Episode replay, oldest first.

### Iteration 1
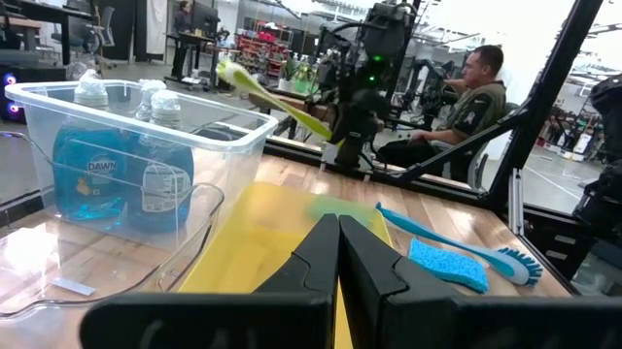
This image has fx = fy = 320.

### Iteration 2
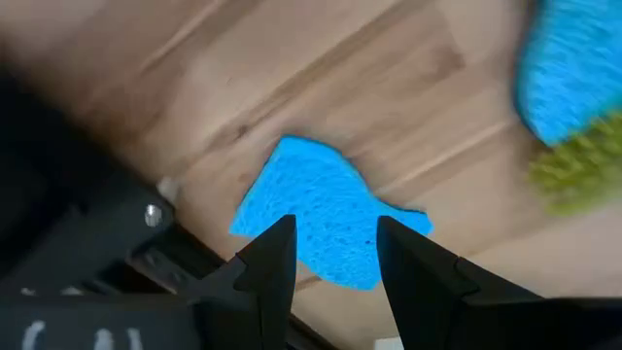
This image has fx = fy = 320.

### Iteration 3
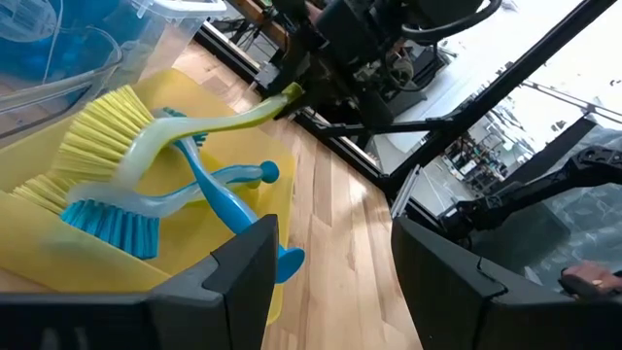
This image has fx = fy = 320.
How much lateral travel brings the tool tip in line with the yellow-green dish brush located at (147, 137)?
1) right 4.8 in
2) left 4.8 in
2
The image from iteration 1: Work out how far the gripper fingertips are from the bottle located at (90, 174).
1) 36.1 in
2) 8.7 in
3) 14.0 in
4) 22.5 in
3
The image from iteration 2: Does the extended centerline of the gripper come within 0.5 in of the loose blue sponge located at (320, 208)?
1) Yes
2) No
2
